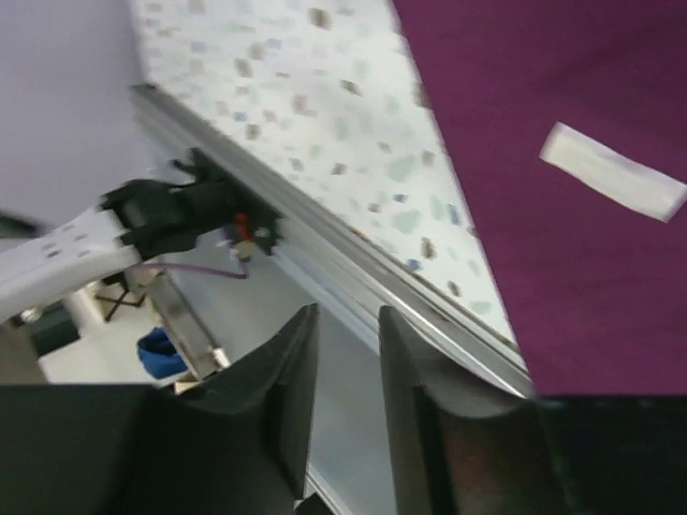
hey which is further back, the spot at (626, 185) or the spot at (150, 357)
the spot at (150, 357)
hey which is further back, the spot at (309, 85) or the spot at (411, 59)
the spot at (309, 85)
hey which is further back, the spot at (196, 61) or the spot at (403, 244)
the spot at (196, 61)
